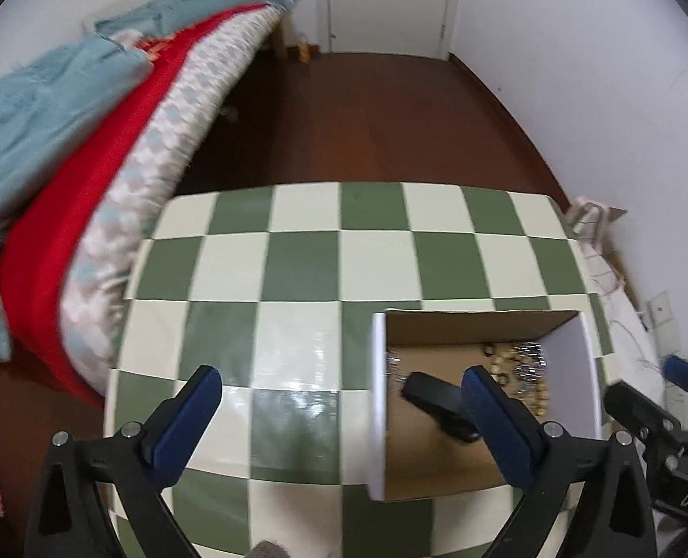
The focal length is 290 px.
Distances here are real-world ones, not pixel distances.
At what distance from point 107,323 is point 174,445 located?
29.9 centimetres

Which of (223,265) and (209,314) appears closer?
(209,314)

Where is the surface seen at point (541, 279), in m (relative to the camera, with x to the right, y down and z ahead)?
(0.225, 0.001, 0.280)

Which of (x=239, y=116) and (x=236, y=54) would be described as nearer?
(x=236, y=54)

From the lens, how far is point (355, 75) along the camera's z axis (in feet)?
4.663

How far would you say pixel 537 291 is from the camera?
27.3 centimetres

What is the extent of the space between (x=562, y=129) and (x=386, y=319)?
1.214 metres

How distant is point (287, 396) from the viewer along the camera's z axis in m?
0.226

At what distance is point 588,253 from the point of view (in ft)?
1.977

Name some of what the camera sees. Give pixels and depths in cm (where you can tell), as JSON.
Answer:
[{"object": "white door", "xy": [385, 1]}, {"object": "bed", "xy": [104, 127]}, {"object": "green-and-white checkered table", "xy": [300, 263], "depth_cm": 28.6}, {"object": "open cardboard box", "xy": [475, 320], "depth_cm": 19.7}]

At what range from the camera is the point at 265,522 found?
0.172 meters

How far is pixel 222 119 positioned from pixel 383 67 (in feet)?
3.501

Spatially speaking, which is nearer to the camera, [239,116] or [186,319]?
[186,319]

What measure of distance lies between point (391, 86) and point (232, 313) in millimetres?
1582

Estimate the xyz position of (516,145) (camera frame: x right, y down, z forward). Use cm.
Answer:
(84.3, -65.3, 114.2)

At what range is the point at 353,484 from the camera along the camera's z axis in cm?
19.2

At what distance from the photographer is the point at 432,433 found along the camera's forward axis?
211mm

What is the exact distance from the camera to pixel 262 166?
1005mm
